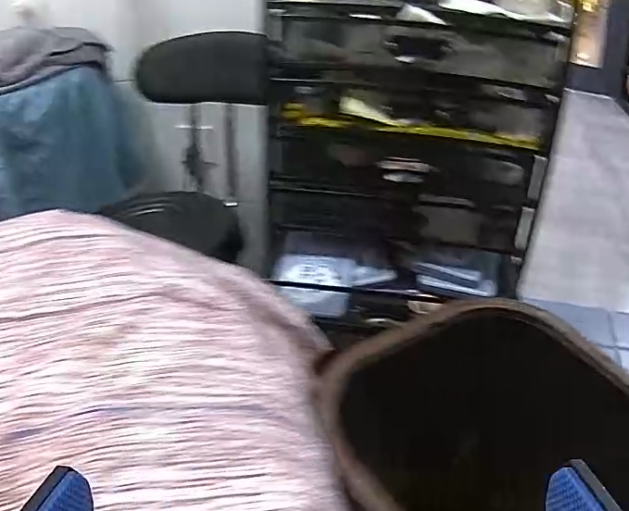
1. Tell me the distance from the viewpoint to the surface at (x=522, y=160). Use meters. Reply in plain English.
The camera is separated from the surface at (x=522, y=160) by 0.661 m.
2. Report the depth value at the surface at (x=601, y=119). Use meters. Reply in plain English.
The surface at (x=601, y=119) appears at a camera distance of 3.293 m.
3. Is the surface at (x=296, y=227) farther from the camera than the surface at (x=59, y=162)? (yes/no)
no
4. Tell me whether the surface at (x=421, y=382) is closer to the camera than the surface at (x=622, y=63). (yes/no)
yes
